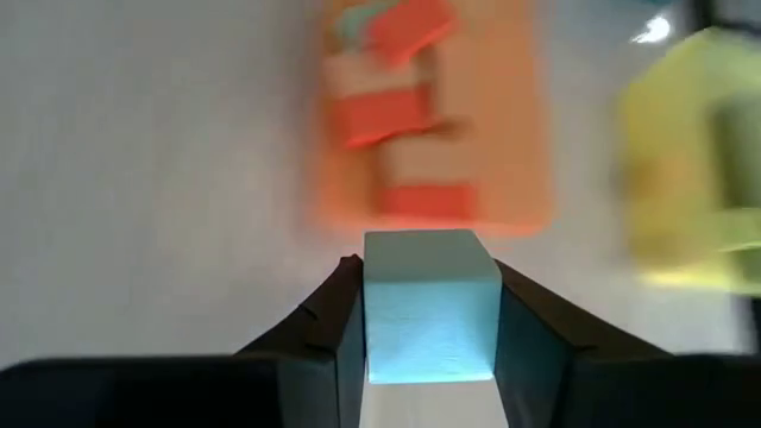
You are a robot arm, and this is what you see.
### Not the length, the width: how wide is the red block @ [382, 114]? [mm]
28mm

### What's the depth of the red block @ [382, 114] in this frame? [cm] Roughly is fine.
24cm

